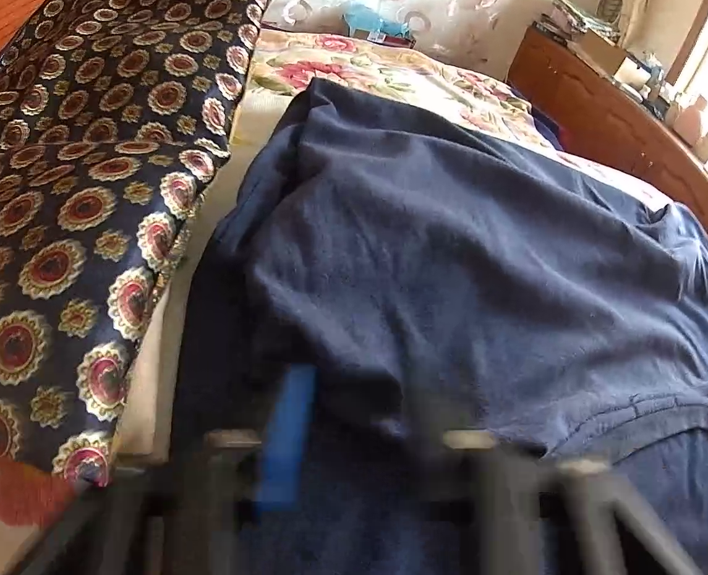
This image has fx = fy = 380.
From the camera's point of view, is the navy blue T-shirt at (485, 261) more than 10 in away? No.
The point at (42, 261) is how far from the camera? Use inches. 3.0 in.
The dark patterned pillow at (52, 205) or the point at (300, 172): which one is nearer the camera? The dark patterned pillow at (52, 205).
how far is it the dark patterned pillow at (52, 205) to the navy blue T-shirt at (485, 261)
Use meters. 0.161 m.
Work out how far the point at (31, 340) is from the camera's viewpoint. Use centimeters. 6.9 cm.
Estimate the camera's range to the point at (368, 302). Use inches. 5.5 in.
